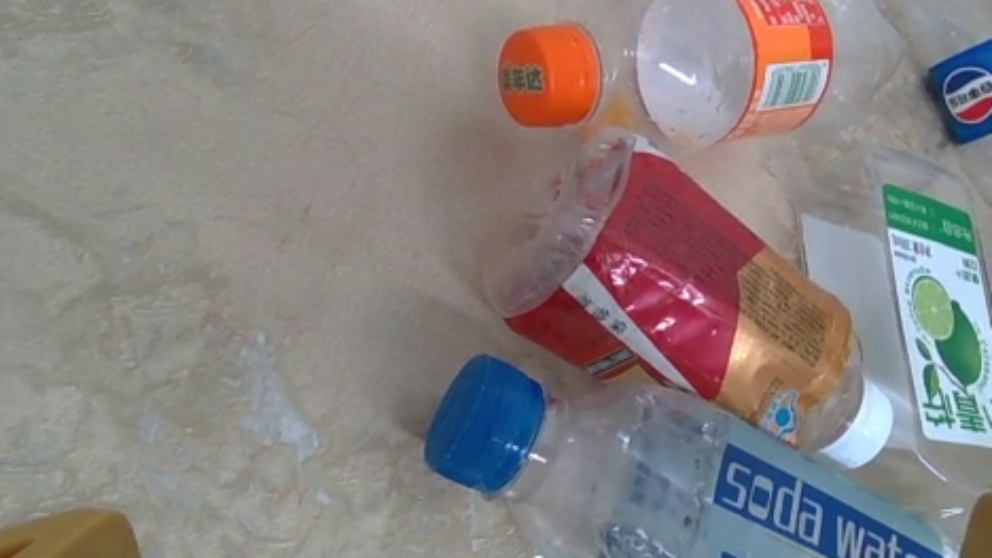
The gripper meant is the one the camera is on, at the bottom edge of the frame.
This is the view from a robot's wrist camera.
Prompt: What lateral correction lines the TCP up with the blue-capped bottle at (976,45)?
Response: Best guess: 20.3 cm to the right.

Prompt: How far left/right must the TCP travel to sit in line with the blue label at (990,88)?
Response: 20.8 cm to the right, more or less.

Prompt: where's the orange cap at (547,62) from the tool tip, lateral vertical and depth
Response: 0.1 cm to the right, 1.2 cm up and 16.7 cm forward to get there.

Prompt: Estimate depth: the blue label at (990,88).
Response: 38.0 cm.

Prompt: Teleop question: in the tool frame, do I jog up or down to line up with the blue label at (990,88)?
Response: In the gripper frame, pointing straight at the blue label at (990,88) requires the gripper to move down.

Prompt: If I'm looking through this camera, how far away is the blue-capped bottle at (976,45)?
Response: It's about 38.4 cm away.

